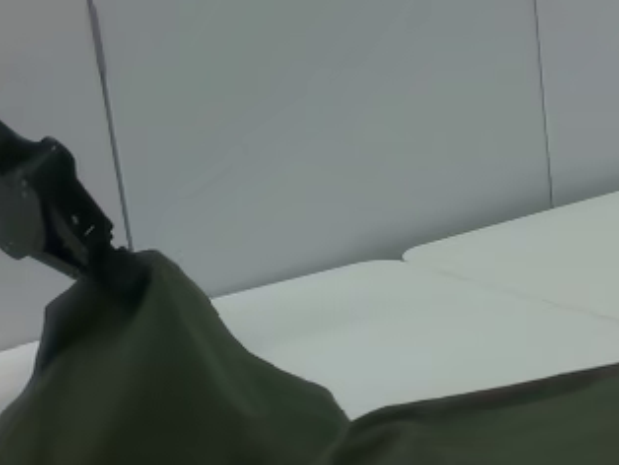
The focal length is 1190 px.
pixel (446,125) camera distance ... 988 mm.
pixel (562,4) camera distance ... 1023 mm.
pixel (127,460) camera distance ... 564 mm.
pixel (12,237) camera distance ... 633 mm.
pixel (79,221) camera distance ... 633 mm.
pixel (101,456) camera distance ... 562 mm.
